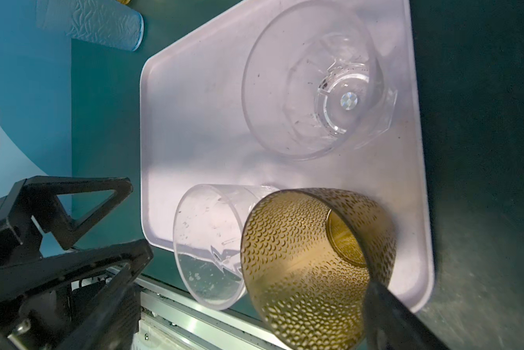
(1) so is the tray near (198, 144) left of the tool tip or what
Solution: Yes.
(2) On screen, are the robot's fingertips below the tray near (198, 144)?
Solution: Yes.
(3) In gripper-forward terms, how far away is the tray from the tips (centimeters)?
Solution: 25.0 centimetres.
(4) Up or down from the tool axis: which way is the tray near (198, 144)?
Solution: Down.
